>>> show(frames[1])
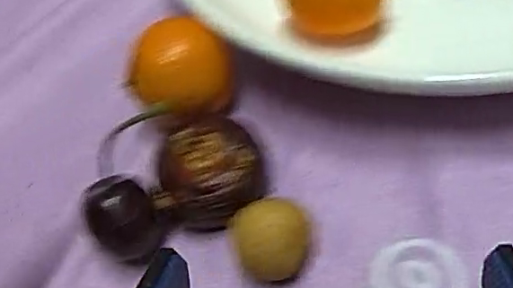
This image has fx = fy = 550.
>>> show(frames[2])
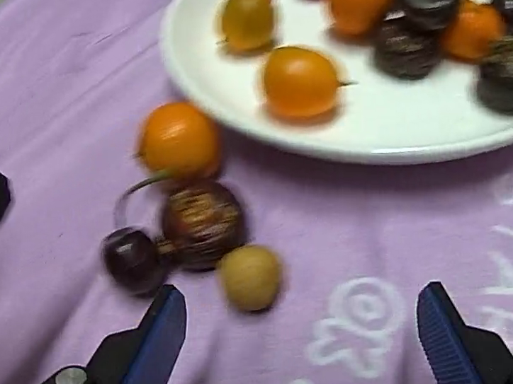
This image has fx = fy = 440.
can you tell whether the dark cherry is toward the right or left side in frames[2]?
Left.
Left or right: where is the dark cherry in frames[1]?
Left.
